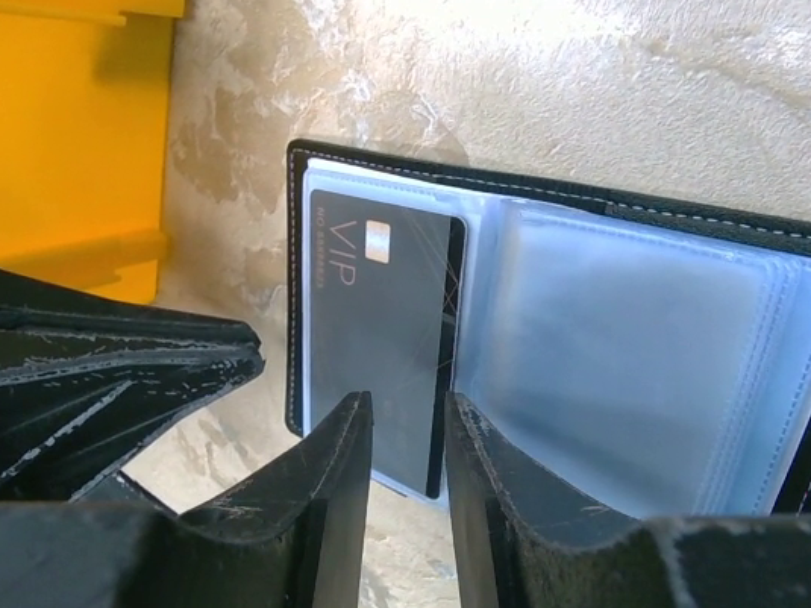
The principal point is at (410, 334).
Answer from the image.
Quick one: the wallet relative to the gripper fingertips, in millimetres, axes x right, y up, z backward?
(59, 14, 21)

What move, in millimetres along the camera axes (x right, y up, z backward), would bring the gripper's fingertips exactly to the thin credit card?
(-5, 38, -16)

